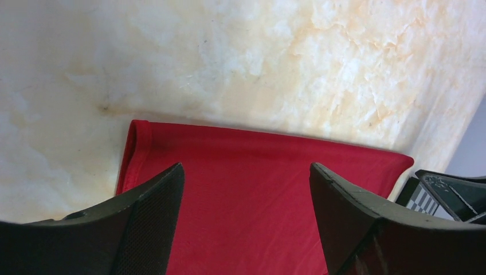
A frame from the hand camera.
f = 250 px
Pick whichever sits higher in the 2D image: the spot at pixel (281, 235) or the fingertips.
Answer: the fingertips
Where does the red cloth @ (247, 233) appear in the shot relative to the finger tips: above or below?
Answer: below
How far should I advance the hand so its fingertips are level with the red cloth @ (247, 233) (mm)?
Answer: 7
